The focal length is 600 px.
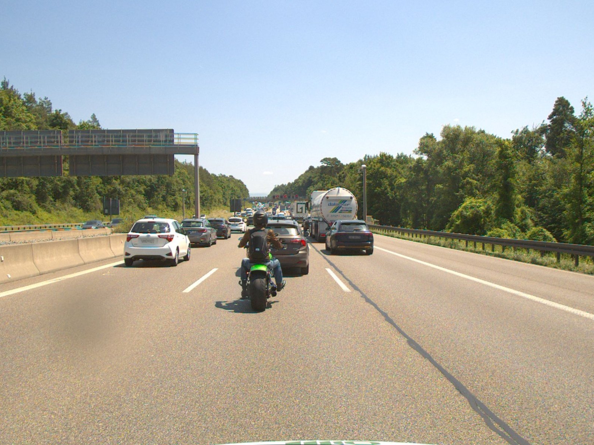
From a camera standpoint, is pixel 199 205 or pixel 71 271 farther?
pixel 199 205

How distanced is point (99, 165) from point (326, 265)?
40399mm

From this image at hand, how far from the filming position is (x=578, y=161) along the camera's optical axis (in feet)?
133

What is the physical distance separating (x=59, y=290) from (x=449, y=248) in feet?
72.6

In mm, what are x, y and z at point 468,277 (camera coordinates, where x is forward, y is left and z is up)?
(16207, -4640, -1414)

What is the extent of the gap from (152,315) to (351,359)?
4.10 meters

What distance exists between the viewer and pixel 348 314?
32.4 ft

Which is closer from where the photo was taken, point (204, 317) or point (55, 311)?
point (204, 317)

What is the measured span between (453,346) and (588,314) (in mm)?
3945

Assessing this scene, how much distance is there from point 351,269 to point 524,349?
11180 mm

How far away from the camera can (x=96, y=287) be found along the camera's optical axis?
1360cm

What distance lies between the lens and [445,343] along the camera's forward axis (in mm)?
7526

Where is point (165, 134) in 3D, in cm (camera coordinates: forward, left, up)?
(5457, 1199, 762)

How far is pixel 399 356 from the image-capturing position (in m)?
6.79

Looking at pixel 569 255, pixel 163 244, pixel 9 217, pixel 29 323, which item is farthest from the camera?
pixel 9 217

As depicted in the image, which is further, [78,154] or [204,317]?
[78,154]

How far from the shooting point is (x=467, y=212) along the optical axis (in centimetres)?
5748

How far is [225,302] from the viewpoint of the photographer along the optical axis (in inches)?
436

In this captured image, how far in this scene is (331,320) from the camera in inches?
366

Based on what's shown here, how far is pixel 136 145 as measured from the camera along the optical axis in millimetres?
53901

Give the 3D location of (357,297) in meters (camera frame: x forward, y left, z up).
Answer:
(11.99, -1.21, -1.43)

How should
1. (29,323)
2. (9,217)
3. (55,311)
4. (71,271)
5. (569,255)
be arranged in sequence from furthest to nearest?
(9,217), (569,255), (71,271), (55,311), (29,323)

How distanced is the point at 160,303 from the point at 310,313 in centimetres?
299
